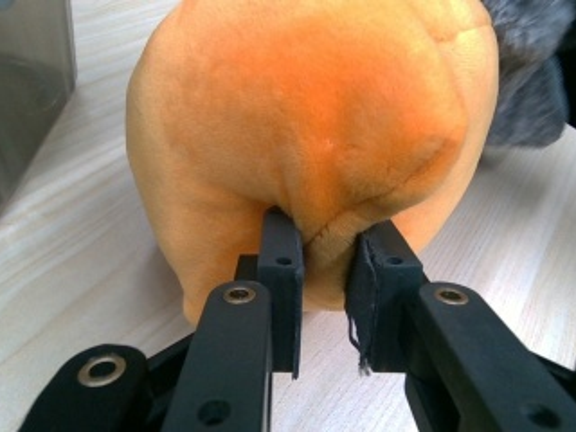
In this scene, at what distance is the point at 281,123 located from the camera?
0.265 feet

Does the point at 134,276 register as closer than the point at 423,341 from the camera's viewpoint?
No

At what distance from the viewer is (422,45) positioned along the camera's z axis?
0.274ft

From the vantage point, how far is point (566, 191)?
264mm

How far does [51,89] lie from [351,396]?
185 mm

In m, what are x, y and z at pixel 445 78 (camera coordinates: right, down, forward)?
(0.032, -0.028, 0.078)

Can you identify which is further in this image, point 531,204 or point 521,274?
point 531,204

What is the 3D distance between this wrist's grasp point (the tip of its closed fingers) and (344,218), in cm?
2.7

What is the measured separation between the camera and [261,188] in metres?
0.091

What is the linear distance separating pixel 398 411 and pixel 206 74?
5.46 inches

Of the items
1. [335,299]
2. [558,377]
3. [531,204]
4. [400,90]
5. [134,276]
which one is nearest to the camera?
[558,377]

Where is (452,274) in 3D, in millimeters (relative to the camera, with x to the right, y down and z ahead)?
(83, 30, 197)

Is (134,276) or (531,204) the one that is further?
(531,204)

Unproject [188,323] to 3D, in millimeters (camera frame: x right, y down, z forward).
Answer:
(-38, 41, 150)

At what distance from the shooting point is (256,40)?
0.079 meters

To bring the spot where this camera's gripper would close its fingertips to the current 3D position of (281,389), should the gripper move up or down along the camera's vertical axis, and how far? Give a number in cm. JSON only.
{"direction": "down", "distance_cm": 5.7}

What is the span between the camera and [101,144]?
191 mm

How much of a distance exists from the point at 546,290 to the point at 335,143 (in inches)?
7.37

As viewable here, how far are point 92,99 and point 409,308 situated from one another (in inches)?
7.88

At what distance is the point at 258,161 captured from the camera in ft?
0.284

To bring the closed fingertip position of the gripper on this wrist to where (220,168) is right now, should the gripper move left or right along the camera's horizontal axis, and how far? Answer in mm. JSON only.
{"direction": "left", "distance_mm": 25}

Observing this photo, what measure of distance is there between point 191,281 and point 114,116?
0.428 ft

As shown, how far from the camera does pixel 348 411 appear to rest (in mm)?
146

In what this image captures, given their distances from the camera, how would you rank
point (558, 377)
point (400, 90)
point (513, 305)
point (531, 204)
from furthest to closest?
1. point (531, 204)
2. point (513, 305)
3. point (400, 90)
4. point (558, 377)

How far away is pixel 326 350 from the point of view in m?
0.158

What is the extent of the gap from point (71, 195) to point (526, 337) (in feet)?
0.722

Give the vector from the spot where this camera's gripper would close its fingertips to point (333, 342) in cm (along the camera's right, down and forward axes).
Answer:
(0.9, 4.5, 4.7)
